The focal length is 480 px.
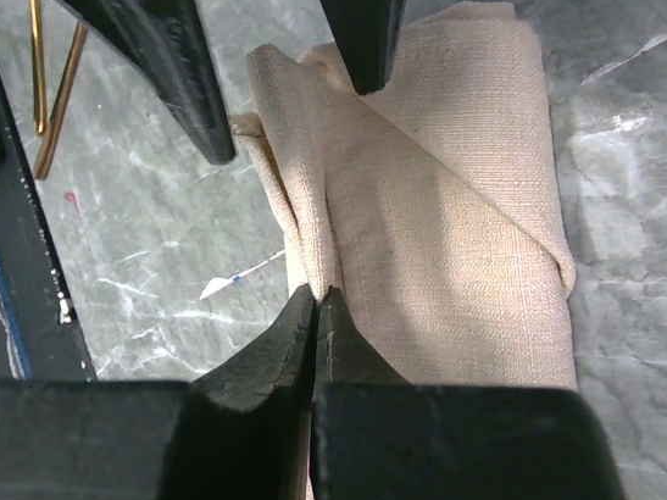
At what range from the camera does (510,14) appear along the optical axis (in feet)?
0.468

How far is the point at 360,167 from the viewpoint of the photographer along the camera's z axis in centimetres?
16.5

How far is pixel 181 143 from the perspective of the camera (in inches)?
9.27

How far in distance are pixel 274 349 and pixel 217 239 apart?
0.143m

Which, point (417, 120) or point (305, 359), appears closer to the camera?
point (305, 359)

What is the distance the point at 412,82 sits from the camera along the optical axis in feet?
0.462

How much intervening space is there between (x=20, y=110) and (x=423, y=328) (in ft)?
0.980

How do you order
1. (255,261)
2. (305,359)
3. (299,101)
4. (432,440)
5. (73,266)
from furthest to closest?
(73,266) → (255,261) → (299,101) → (305,359) → (432,440)

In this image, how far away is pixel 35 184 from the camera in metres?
0.303

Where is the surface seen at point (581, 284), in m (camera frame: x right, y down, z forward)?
(0.079, 0.011, 0.152)

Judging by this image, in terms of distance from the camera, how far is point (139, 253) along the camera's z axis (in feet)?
0.845

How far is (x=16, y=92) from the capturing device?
30.8 cm

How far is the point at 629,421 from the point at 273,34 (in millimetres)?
195

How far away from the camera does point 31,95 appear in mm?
299

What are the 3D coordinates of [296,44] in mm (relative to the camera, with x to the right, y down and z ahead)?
(-15, -86, 197)

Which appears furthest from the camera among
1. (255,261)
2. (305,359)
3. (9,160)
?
(9,160)

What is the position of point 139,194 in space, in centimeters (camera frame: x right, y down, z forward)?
(-10.3, -3.0, 25.4)

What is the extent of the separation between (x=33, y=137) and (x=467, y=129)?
11.20 inches

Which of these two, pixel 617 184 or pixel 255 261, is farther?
pixel 255 261

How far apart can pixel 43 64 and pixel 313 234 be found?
0.256 m

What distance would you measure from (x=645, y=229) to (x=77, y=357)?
0.301m

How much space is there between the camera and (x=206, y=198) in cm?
23.0

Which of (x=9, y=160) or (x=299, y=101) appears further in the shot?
(x=9, y=160)
